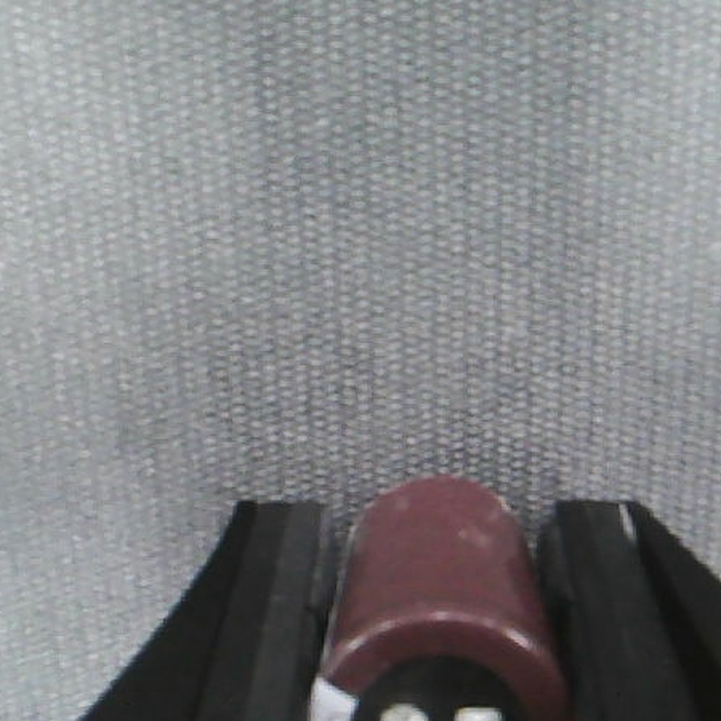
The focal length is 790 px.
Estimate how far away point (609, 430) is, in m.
0.13
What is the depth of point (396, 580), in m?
0.09
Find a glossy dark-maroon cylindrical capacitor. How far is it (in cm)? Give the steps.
Pixel: (439, 664)
Edges: (334, 616), (545, 616)
Size in pixels = 545 − 334 = 211 px
Real size ≈ 2.4 cm
Distance from the camera = focal length × real size ÷ size in pixels = 790 × 2.4 ÷ 211 = 9.0 cm
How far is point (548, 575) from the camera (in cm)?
10.3
